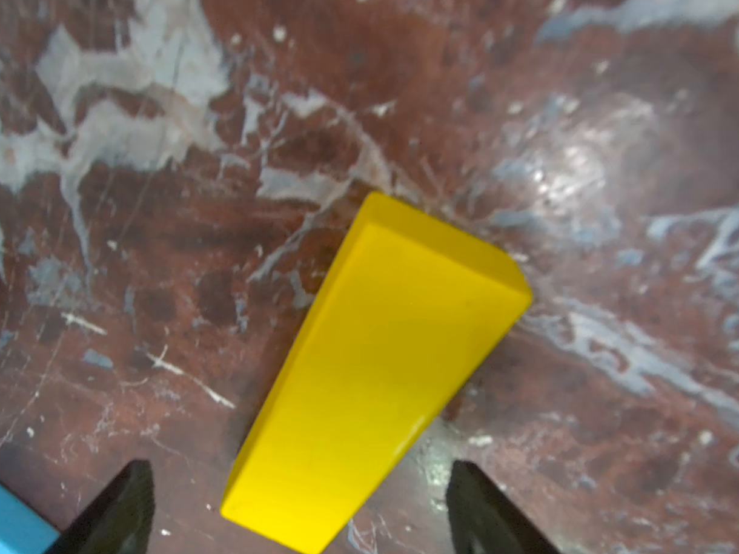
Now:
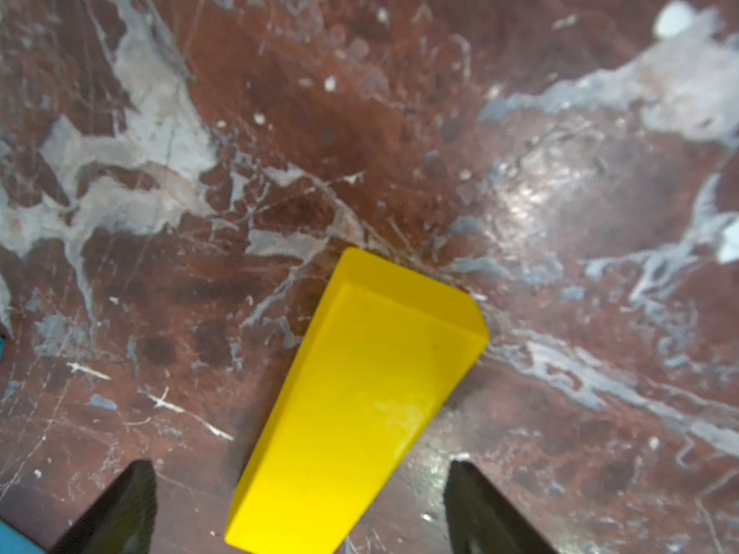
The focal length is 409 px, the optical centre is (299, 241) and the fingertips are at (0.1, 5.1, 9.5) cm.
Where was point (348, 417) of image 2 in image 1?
[361, 386]
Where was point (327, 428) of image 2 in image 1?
[335, 400]
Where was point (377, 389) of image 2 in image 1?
[394, 358]
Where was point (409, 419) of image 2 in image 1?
[430, 392]
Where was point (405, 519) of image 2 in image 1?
[415, 505]
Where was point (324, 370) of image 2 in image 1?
[336, 335]
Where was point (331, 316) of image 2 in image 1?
[347, 272]
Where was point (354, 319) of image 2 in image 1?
[374, 276]
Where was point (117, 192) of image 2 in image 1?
[118, 120]
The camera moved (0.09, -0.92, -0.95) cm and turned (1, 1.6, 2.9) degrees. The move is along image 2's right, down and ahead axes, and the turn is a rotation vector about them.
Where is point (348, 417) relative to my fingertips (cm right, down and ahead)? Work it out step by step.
Match in image 1: (361, 386)
Lens distortion: small, but non-square pixels can throw off triangulation
Depth by eye ~ 9.0 cm
Right of the camera ~ 1.1 cm
Down from the camera ~ 3.6 cm
Offset = (right, down, depth) - fingertips = (1.1, 3.6, 9.0) - (0.1, 5.1, 9.5) = (1.0, -1.5, -0.5) cm
Would closing now pinch that exact spot? maybe
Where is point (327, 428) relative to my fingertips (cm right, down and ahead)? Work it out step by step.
Match in image 1: (335, 400)
Lens distortion: small, but non-square pixels can throw off triangulation
Depth by eye ~ 9.2 cm
Right of the camera ~ 0.6 cm
Down from the camera ~ 3.9 cm
Offset = (right, down, depth) - fingertips = (0.6, 3.9, 9.2) - (0.1, 5.1, 9.5) = (0.5, -1.2, -0.3) cm
Would closing now pinch that exact spot? maybe
